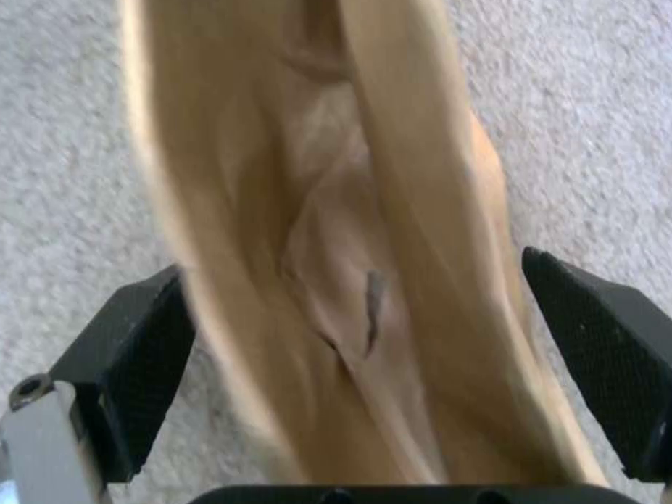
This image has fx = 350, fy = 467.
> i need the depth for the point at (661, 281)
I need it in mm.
I'd estimate 162 millimeters.
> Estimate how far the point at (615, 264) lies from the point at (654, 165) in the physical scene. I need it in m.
About 0.044 meters, straight-line.
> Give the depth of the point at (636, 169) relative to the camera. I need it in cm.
It's 16.4 centimeters away.
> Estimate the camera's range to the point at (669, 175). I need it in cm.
16.8 centimeters from the camera.
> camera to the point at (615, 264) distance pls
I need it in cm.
About 15.9 centimeters from the camera.
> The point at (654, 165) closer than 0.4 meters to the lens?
Yes
